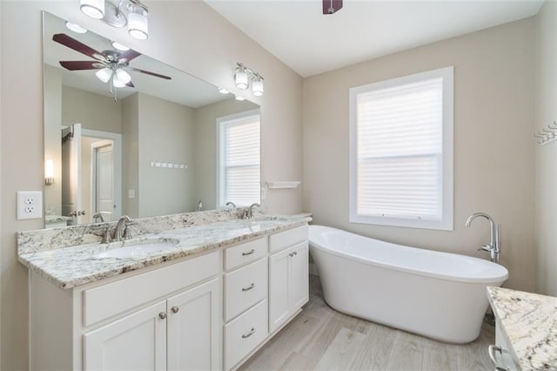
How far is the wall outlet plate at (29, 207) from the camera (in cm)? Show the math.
Edge pixels: (29, 190), (29, 219)
True size ~ 13.6 cm
Size in pixels = 219 - 190 = 29 px
Focal length ~ 250 px
Distance = focal length * true size / size in pixels = 250 * 13.6 / 29 = 117.2 cm
